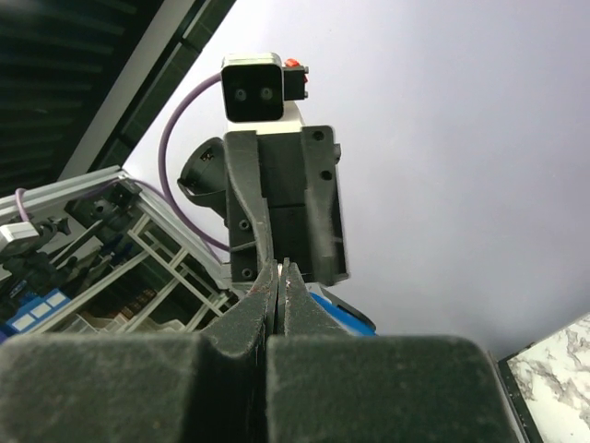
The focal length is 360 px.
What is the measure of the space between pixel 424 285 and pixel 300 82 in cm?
66.1

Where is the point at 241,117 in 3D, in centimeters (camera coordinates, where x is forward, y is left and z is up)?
(26.6, 4.1, 7.8)

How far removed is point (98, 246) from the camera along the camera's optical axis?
2.65m

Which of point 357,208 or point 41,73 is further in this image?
point 41,73

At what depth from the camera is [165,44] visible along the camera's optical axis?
2424mm

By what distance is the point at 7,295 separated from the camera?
0.59m

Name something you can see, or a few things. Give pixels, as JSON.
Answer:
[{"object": "keyring", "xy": [343, 319]}]

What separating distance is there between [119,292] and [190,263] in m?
0.54

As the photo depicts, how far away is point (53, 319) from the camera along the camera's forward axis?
192.8cm

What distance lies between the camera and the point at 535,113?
0.64 metres

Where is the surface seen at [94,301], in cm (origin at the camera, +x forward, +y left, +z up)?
(227.9, 129.0, -49.4)

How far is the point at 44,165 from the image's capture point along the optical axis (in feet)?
8.95

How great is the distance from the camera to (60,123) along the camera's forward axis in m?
2.53

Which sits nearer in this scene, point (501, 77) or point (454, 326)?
point (501, 77)

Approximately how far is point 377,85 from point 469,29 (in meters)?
0.17

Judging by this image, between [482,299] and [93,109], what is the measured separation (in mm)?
2881

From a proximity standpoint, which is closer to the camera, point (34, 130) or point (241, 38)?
point (241, 38)

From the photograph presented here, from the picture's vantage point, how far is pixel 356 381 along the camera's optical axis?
0.03m
